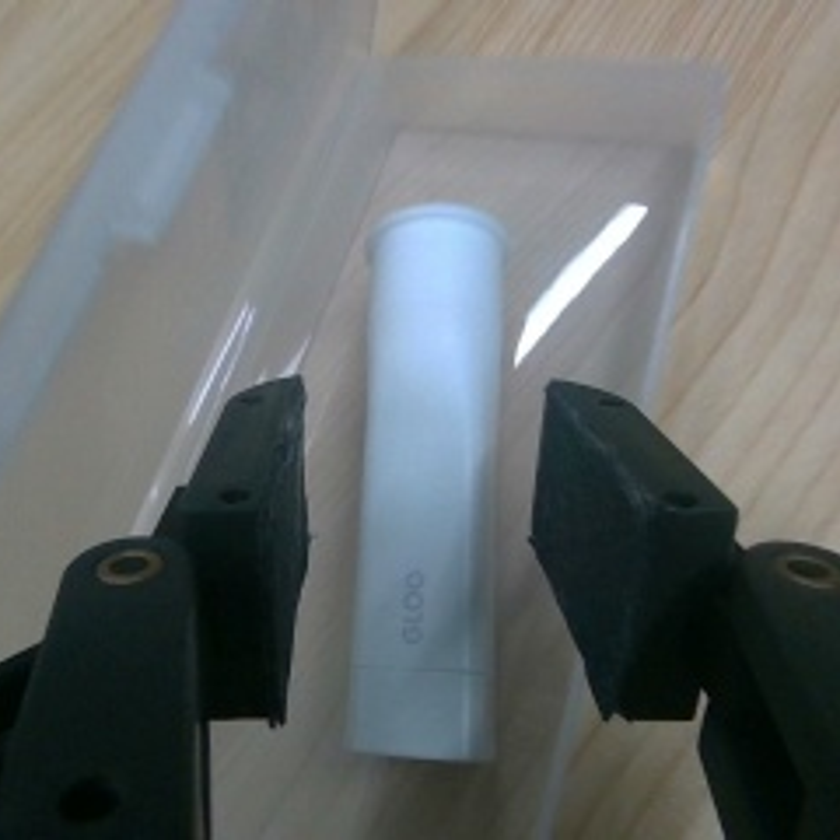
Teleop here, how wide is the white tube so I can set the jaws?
1.8 cm
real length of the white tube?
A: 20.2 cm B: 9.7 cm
B: 9.7 cm
